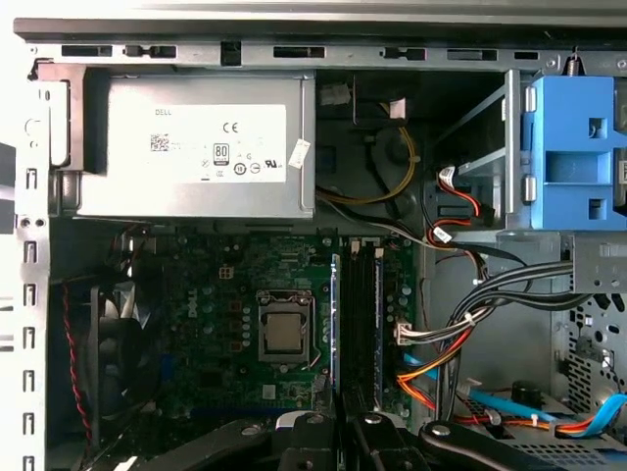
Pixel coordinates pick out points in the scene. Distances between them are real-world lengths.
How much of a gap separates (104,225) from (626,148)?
317 mm

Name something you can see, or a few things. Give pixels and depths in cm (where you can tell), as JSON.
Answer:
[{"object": "ram", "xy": [336, 323]}, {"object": "silver power supply", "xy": [196, 147], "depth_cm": 21.3}]

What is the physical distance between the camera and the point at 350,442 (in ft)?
0.376

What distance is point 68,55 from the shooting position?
0.202 meters

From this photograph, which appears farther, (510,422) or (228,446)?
(510,422)

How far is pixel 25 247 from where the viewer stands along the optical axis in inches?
7.78

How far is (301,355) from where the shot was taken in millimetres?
350

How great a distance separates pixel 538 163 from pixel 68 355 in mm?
273

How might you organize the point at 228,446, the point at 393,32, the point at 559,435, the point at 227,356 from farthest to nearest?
1. the point at 227,356
2. the point at 559,435
3. the point at 393,32
4. the point at 228,446

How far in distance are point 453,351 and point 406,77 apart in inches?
8.12

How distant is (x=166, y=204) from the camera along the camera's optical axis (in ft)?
0.698

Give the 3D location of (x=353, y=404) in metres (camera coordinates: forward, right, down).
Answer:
(0.124, 0.013, 0.053)

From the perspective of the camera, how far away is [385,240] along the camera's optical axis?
0.354 meters

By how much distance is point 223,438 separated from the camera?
10.3cm

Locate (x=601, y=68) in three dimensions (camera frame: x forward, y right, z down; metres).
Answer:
(0.205, 0.154, -0.092)

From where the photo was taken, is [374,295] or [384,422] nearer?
[384,422]

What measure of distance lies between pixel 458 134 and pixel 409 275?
130 millimetres

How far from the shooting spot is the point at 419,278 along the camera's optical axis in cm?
36.5
